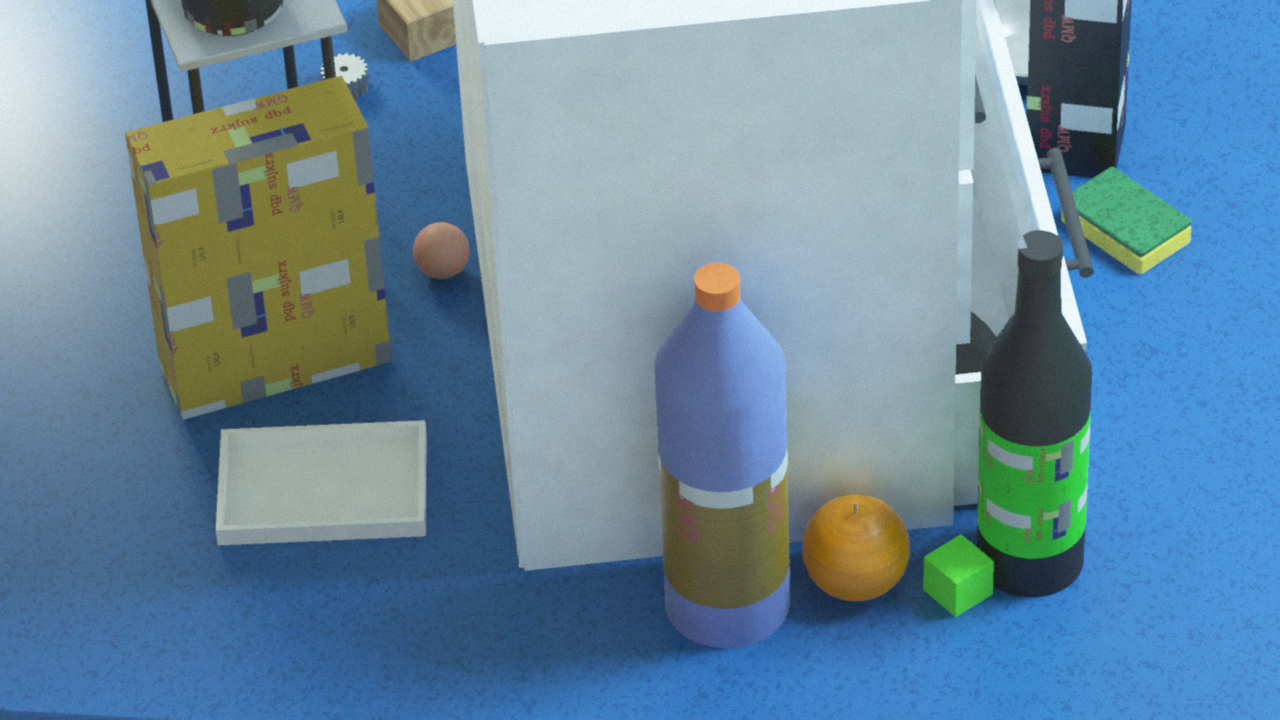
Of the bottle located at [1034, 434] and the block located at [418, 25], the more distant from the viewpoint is the block.
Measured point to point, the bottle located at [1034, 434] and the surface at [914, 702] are 0.2m apart.
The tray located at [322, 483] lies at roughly 3.3m from the camera.
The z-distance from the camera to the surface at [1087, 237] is 3.5m.
